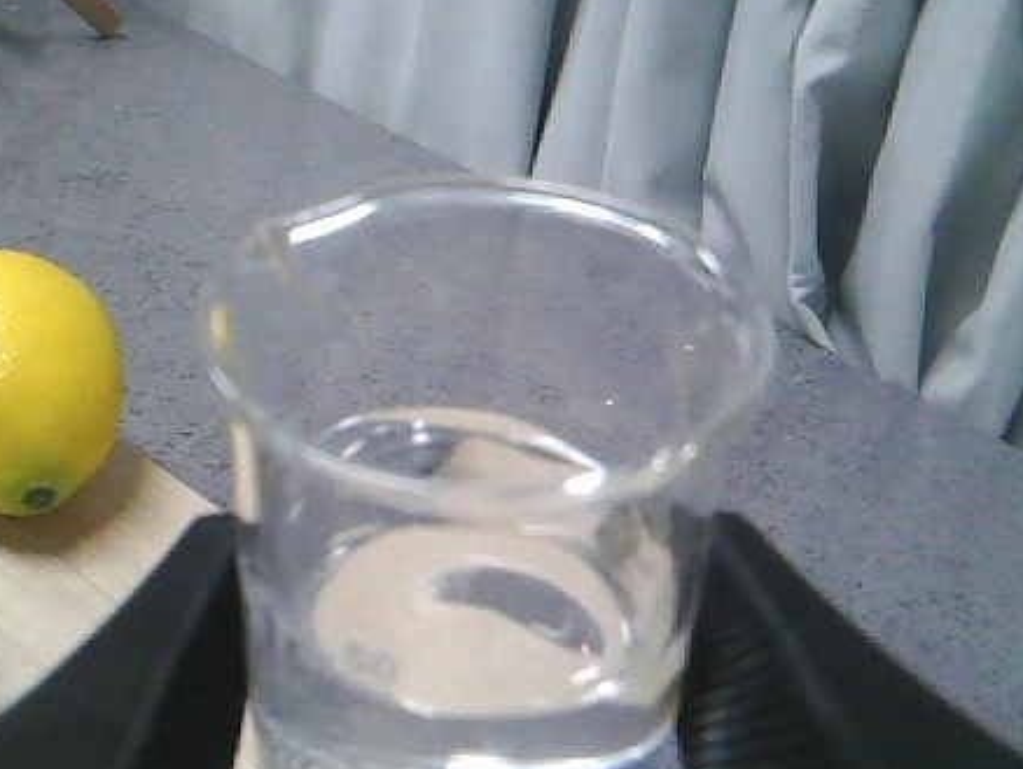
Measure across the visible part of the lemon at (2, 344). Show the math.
Real size: about 7.7 cm
Edges: (2, 251), (2, 513)
Apparent size = 513 - 251 = 262 px
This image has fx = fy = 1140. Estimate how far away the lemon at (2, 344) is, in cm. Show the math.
Depth = focal length * real size / apparent size = 1140 * 7.7 / 262 = 33.5 cm
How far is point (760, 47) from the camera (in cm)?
54.8
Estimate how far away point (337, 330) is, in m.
0.11
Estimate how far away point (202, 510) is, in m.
0.35
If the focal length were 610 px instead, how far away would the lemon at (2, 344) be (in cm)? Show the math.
Depth = focal length * real size / apparent size = 610 * 7.7 / 262 = 17.9 cm
